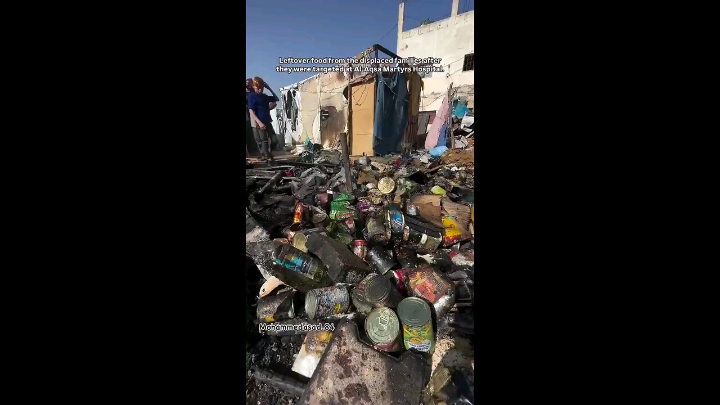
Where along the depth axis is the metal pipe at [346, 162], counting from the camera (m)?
Roughly 3.81 m from the viewpoint.
